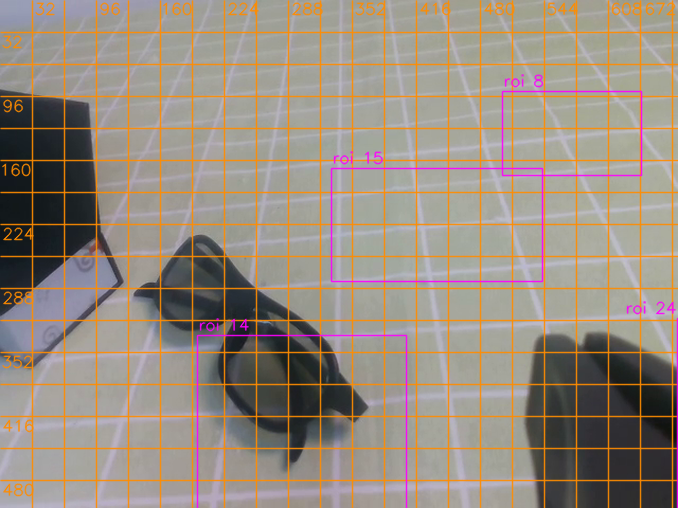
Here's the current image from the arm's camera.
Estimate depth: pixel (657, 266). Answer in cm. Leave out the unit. 33.1
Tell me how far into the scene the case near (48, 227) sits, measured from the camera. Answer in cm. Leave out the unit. 34.3
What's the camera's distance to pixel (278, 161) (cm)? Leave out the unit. 46.0
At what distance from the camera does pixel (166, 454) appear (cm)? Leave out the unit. 28.3
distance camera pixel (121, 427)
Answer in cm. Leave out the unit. 29.8
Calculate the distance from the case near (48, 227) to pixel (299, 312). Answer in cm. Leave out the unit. 14.1
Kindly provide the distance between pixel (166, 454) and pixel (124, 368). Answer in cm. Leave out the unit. 6.2
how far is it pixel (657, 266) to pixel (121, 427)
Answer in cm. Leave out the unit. 27.5
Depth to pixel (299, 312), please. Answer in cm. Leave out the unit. 33.9
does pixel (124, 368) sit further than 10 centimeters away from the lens yes
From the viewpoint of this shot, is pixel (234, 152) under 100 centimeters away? yes
